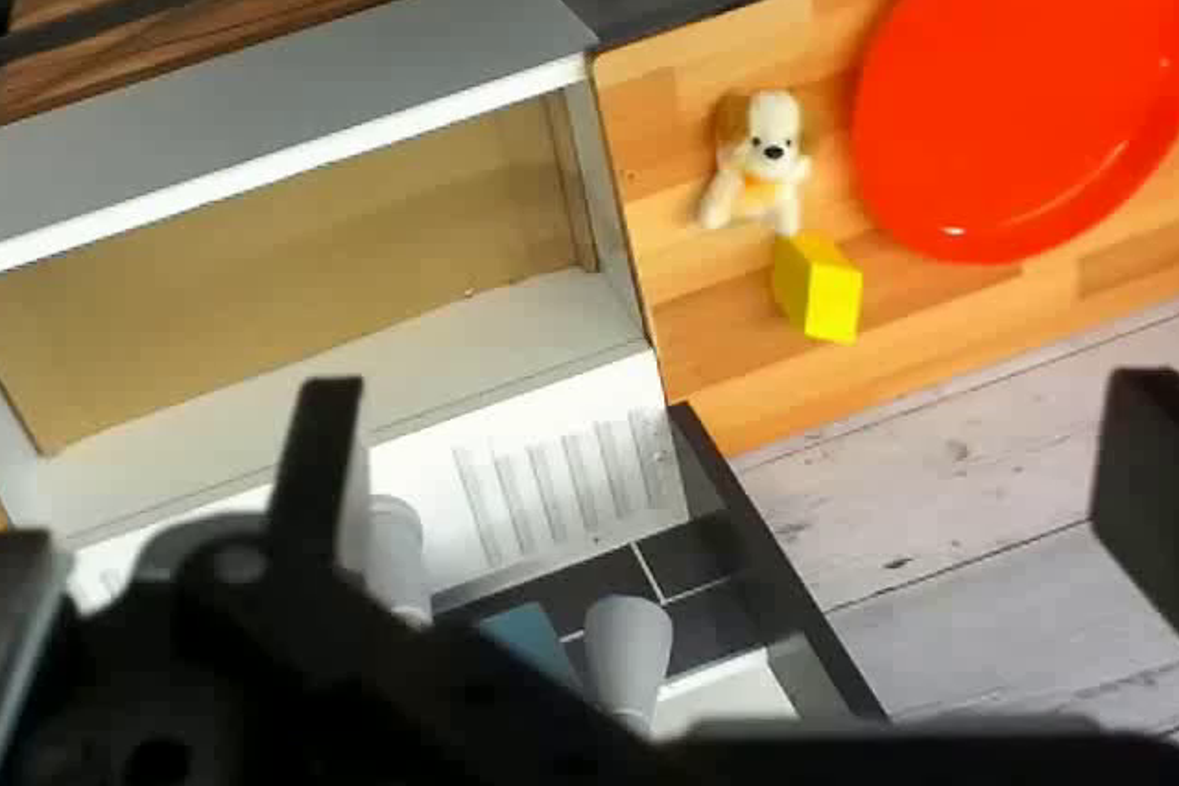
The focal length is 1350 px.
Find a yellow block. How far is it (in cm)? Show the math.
Position in the image: (818, 286)
Edges: (817, 235), (817, 340)
Size in the image = 340 - 235 = 105 px
Actual size ≈ 5.1 cm
Distance from the camera = focal length · actual size / size in the image = 1350 · 5.1 / 105 = 65.6 cm
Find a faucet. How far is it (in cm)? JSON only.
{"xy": [626, 657], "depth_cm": 56.4}
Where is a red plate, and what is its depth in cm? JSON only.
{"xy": [1024, 80], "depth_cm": 64.3}
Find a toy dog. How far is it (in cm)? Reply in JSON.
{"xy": [757, 165], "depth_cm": 61.3}
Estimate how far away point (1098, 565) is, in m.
0.612
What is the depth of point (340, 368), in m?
0.739
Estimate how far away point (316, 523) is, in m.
0.123
